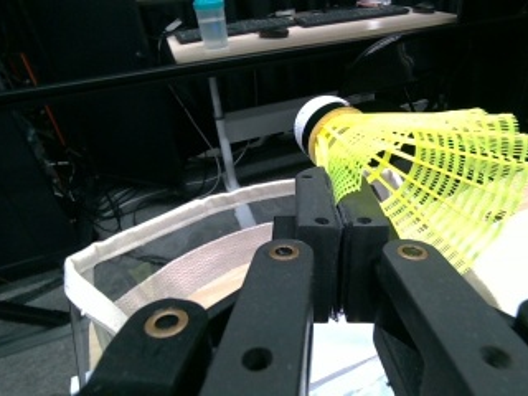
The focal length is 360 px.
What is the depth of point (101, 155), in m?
1.730
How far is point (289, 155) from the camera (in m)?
2.054
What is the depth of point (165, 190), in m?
1.792
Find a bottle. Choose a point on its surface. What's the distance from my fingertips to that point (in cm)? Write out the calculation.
Where the fingertips would meet: at (335, 204), depth: about 11.2 cm
Bottle: at (212, 25), depth: about 110.9 cm
Ahead = object depth - fingertip depth = 110.9 - 11.2 = 99.7 cm
Right of the fingertips: about -29.5 cm
Down from the fingertips: about -53.9 cm
Straight-line distance = sqrt(ahead^2 + right^2 + down^2) = sqrt(99.7^2 + (-29.5)^2 + (-53.9)^2) = 117.1 cm
